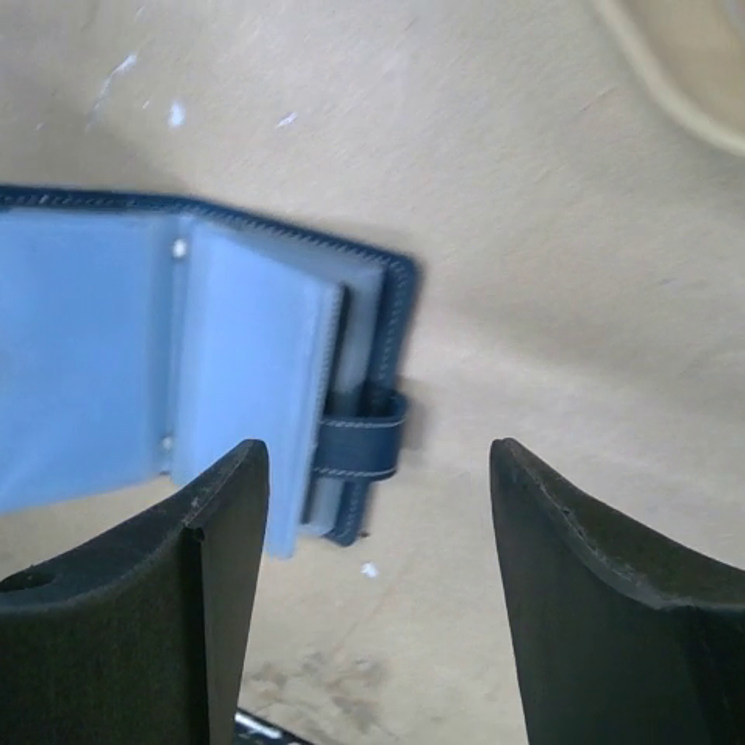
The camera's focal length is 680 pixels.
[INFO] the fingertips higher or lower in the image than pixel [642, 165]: lower
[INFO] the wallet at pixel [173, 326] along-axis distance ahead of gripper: 69 millimetres
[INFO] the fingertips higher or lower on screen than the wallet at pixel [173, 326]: lower
